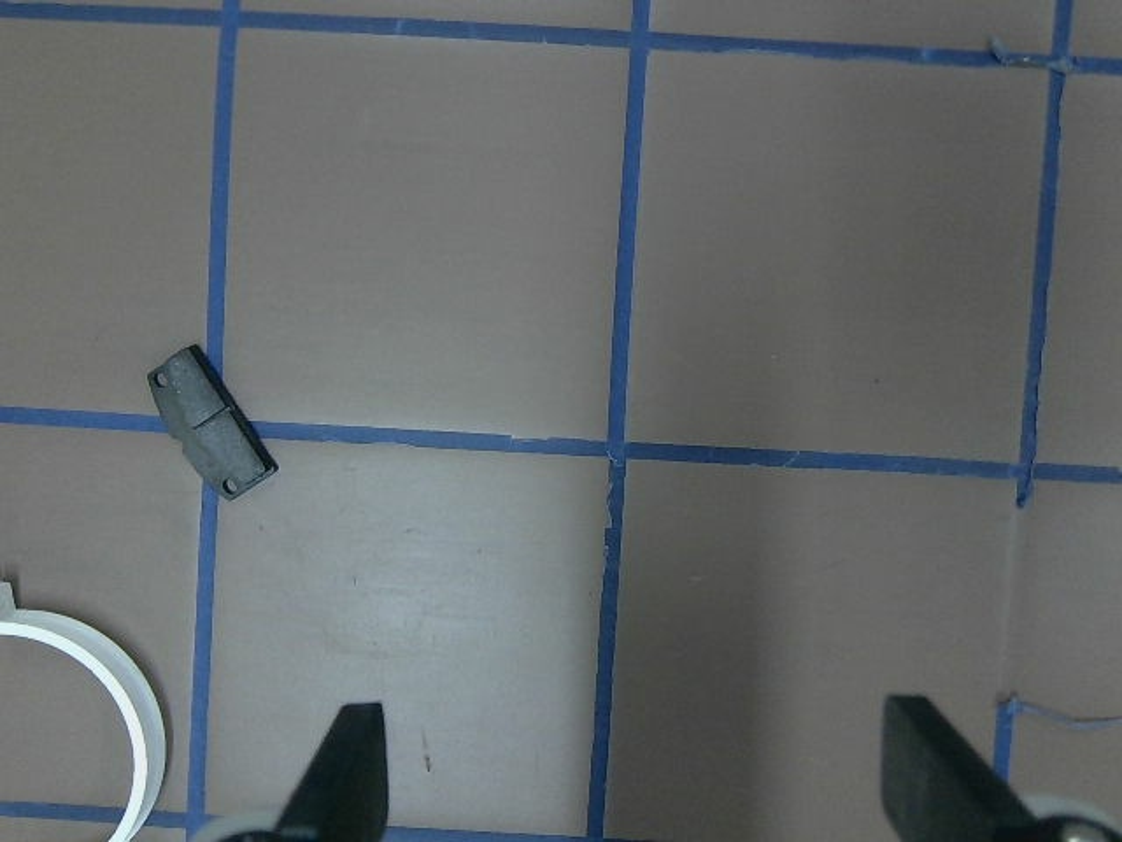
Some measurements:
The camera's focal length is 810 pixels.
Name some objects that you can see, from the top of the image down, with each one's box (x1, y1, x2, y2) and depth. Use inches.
1. black plastic part: [147, 346, 277, 500]; 18.6 in
2. white curved plastic part: [0, 582, 167, 842]; 18.5 in

